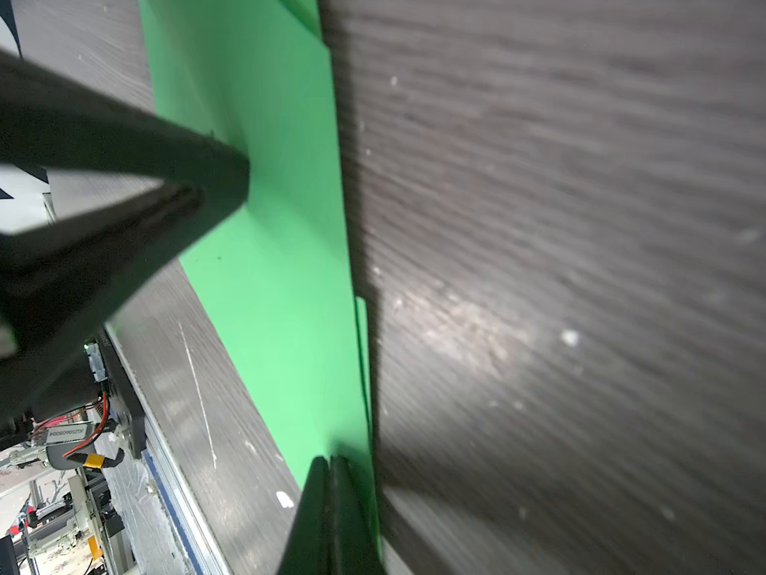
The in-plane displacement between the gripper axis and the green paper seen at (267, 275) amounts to 2 cm to the left and 4 cm up.
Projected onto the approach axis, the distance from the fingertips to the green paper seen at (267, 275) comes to 3 cm.
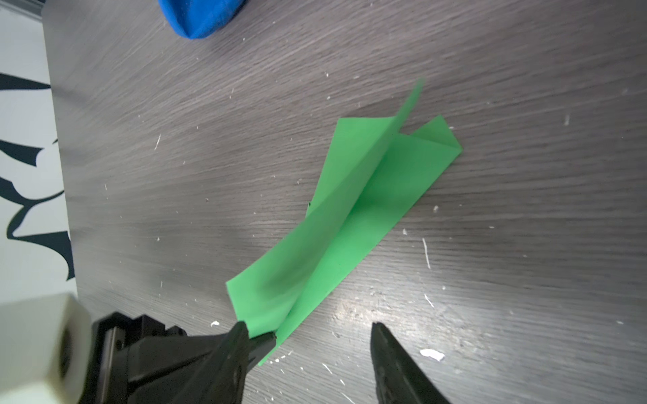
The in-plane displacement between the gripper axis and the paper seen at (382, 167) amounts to 5 cm to the right and 4 cm up.
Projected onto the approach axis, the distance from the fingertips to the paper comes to 7 cm.
